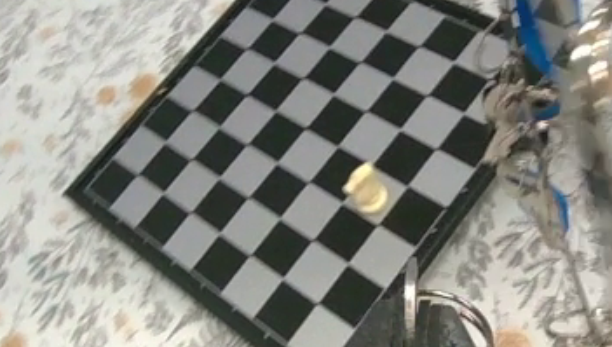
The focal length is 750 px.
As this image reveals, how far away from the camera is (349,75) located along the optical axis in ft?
2.049

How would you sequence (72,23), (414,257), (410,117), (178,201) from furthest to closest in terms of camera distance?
(72,23) > (178,201) > (410,117) > (414,257)

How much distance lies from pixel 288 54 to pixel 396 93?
0.114 meters

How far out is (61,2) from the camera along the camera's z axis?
854mm

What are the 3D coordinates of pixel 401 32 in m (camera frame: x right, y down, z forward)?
(0.081, -0.116, 0.626)

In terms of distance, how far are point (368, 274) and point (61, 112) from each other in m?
0.384

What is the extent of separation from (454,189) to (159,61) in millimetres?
344

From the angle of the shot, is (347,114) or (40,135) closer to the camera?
(347,114)

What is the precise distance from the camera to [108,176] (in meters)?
0.672

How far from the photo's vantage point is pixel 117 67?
0.768 meters

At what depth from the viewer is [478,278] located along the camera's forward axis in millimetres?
515

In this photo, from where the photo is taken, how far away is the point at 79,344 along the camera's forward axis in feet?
2.038

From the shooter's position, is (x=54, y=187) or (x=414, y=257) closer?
(x=414, y=257)

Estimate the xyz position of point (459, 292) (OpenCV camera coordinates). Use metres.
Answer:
(0.109, 0.084, 0.518)

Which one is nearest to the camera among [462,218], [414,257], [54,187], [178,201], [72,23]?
[414,257]

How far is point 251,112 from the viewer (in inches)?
25.38

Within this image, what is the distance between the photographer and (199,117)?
665 mm

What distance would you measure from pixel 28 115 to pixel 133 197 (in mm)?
197

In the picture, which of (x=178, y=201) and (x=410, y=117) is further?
(x=178, y=201)

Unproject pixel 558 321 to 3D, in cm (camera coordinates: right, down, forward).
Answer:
(16.9, 9.9, 47.7)

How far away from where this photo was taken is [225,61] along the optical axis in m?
0.687

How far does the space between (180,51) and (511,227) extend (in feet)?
1.233

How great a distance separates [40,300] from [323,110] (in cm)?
28.5
